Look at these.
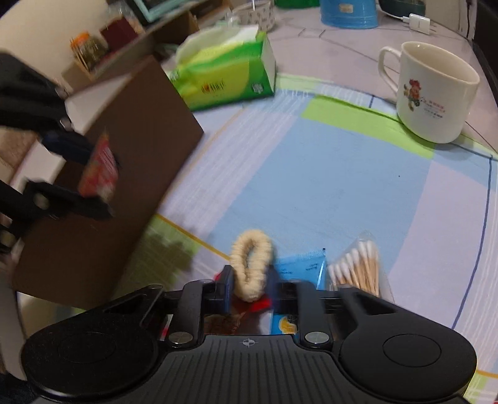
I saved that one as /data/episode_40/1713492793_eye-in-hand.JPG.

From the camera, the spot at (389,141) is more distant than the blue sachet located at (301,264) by 3.9cm.
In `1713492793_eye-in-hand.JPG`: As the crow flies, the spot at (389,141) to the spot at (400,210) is 7.7cm.
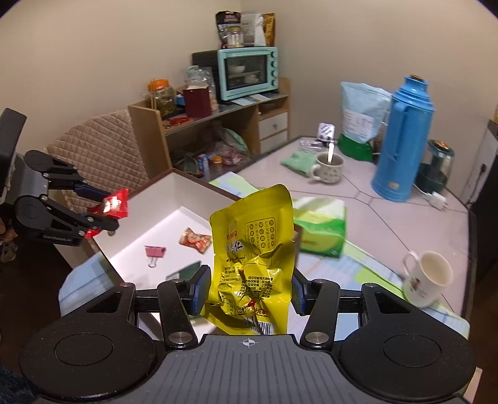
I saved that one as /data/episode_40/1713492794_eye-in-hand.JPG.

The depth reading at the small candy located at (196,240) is 49.1cm.
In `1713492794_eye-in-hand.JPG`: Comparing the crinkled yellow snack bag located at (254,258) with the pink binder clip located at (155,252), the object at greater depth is the pink binder clip.
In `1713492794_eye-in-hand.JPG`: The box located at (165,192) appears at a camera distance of 53.1cm.
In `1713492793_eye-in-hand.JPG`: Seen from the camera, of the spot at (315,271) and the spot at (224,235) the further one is the spot at (224,235).
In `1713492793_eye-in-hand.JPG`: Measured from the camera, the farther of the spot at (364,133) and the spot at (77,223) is the spot at (364,133).
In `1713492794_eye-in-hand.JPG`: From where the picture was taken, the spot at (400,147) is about 48.9cm away.
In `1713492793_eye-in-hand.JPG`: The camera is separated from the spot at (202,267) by 19.7cm.
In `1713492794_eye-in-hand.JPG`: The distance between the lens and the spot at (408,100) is 41.5cm.
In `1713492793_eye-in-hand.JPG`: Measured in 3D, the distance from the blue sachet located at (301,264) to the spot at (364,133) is 15.2cm.
